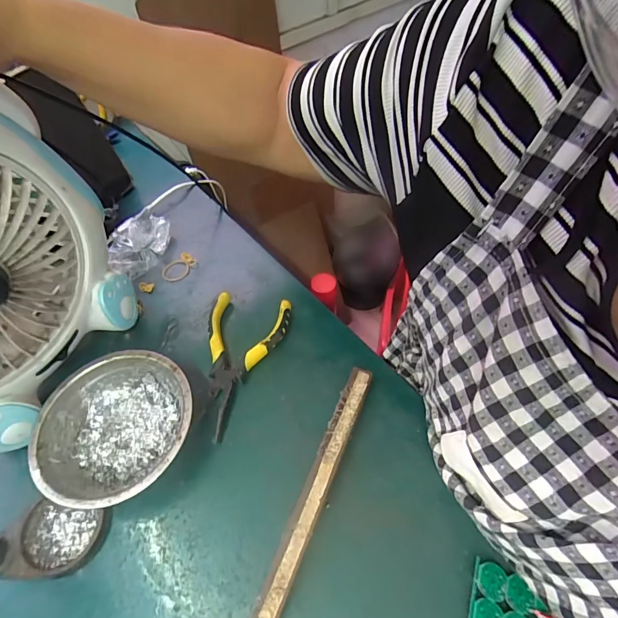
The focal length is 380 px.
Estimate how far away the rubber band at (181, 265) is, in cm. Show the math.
Opposite edges: (164, 280), (193, 256)
Actual span across the line of sight ~ 4.5 cm
Span in the image = sqrt((193 - 164)**2 + (280 - 256)**2) = 38 px
Distance from the camera = focal length * actual span / span in the image = 380 * 4.5 / 38 = 45.0 cm
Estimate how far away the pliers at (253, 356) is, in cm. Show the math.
Opposite edges: (289, 301), (215, 442)
Actual span across the line of sight ~ 15.7 cm
Span in the image = sqrt((289 - 215)**2 + (442 - 301)**2) = 159 px
Distance from the camera = focal length * actual span / span in the image = 380 * 15.7 / 159 = 37.5 cm
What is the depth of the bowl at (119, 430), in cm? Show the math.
Opposite edges: (33, 431), (189, 431)
Actual span across the line of sight ~ 13.5 cm
Span in the image = 189 - 33 = 156 px
Distance from the camera = focal length * actual span / span in the image = 380 * 13.5 / 156 = 32.9 cm
